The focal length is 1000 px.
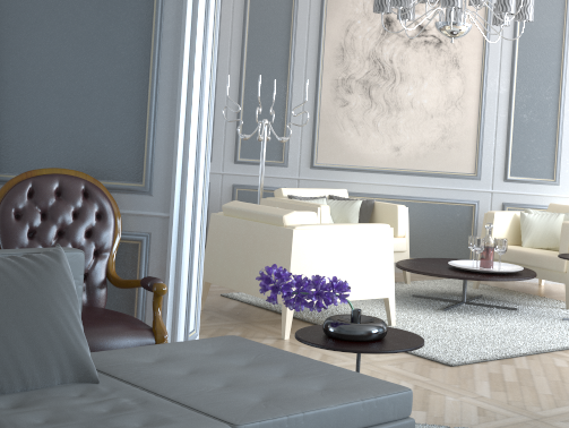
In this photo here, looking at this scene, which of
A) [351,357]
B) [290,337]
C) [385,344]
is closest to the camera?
[385,344]

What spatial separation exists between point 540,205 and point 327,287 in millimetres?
4572

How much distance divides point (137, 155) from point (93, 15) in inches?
23.2

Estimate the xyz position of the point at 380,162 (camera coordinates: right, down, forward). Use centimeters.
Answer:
(73, -39, 756)

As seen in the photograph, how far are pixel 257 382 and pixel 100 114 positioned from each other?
1.76m

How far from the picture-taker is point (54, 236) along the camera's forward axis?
3.86m

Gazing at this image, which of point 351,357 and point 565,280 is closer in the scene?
point 351,357

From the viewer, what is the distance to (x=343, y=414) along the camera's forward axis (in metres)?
2.53

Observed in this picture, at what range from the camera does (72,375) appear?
2.60 meters

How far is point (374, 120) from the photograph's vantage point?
7542 mm

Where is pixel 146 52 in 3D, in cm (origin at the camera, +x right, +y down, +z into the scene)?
(-55, -65, 406)

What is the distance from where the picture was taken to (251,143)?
7719 mm

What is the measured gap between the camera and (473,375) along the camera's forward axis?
14.6 feet

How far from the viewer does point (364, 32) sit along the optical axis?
7.50 metres

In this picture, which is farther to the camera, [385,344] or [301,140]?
[301,140]

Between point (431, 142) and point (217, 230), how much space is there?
2467 millimetres

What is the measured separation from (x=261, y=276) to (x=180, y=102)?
1134 millimetres

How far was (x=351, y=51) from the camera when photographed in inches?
297

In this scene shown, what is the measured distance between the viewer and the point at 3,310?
8.22 ft

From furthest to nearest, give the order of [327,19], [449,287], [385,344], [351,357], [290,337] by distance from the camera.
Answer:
[327,19] → [449,287] → [290,337] → [351,357] → [385,344]

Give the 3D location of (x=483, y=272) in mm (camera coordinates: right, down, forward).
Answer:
(1210, 357, 6058)

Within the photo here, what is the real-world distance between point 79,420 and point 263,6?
5692mm
